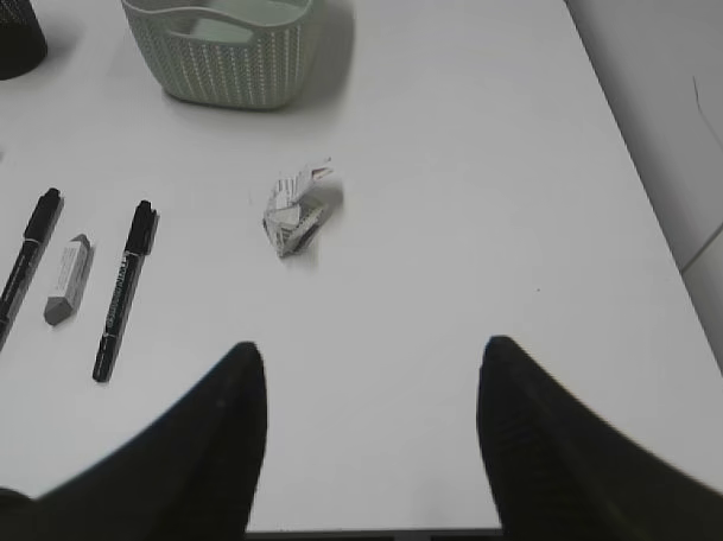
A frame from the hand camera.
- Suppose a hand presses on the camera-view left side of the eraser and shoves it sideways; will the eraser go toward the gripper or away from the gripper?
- toward the gripper
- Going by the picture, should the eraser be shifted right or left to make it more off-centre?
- left
